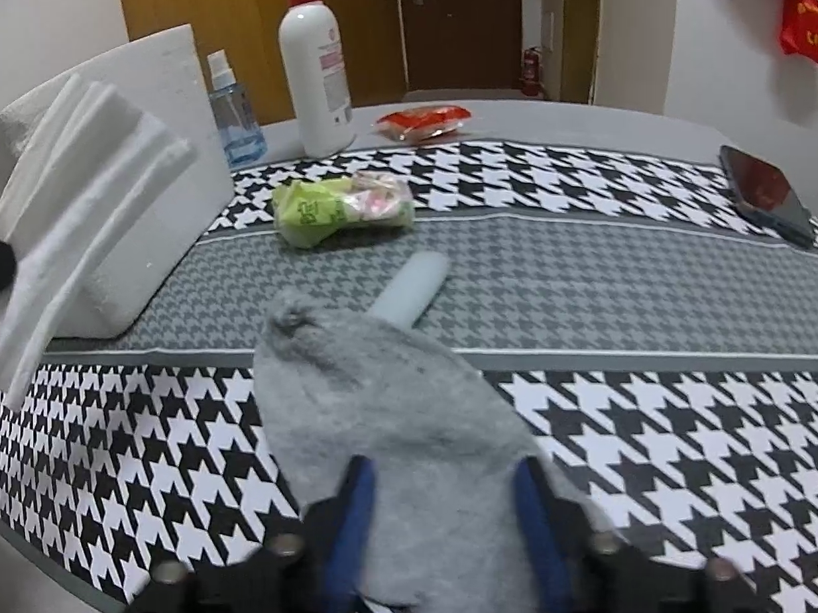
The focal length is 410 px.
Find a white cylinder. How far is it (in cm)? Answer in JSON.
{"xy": [408, 295], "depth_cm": 17.5}
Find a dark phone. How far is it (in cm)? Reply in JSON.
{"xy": [765, 193], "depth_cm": 24.1}
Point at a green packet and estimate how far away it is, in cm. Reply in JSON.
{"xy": [308, 211], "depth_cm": 20.2}
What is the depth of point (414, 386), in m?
0.138
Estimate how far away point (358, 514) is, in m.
0.094
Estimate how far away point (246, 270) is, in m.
0.219
